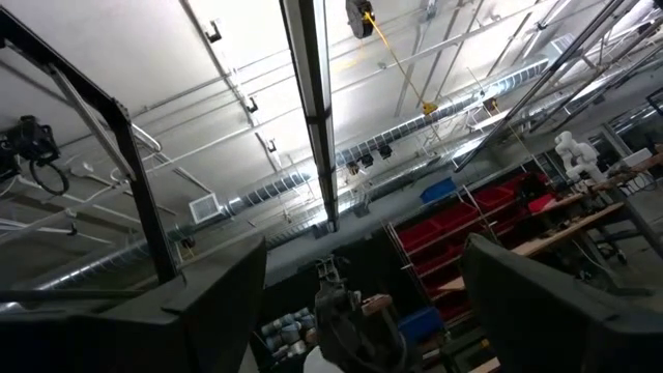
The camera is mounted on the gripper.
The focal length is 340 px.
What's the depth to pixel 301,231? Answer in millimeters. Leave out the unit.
5200
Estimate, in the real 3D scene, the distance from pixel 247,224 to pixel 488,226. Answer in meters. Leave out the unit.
3.316
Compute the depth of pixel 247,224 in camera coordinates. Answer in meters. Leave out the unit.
4.921
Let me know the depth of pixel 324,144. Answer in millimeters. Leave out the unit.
2823
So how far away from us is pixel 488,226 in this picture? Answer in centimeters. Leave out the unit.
424.8
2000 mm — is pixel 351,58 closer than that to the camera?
No.
